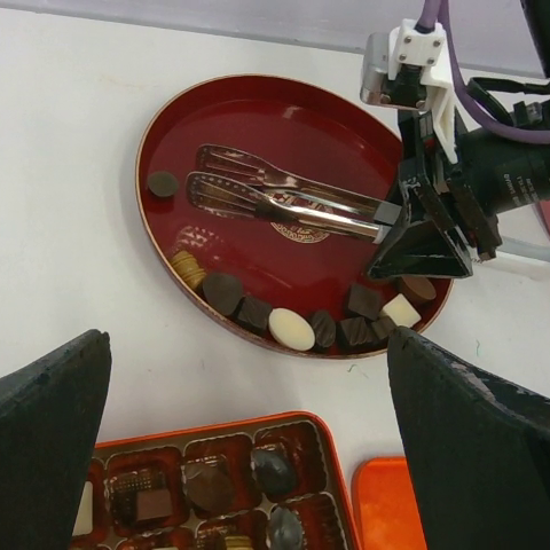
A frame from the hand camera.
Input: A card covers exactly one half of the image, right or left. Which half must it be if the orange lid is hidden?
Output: right
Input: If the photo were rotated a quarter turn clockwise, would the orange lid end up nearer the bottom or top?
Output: bottom
